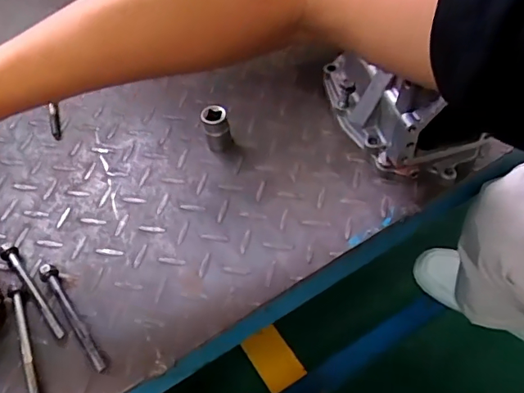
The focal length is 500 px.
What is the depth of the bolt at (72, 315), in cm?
38.1
